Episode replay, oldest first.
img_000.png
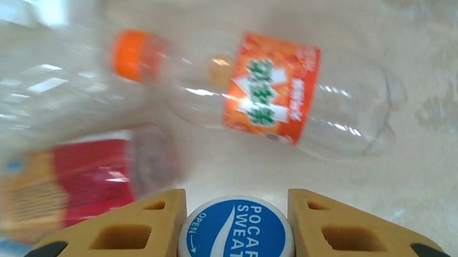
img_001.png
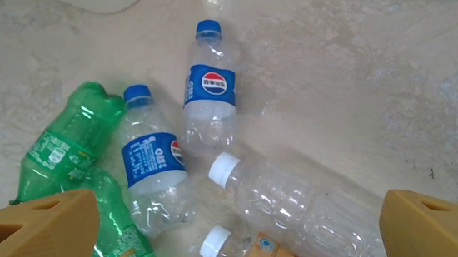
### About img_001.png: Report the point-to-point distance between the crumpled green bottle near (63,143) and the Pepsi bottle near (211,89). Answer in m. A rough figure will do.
0.16

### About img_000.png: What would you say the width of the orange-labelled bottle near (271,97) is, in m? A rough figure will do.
0.05

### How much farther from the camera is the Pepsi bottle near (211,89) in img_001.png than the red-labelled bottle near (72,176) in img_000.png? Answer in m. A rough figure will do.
0.15

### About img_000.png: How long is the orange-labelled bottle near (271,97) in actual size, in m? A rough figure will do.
0.16

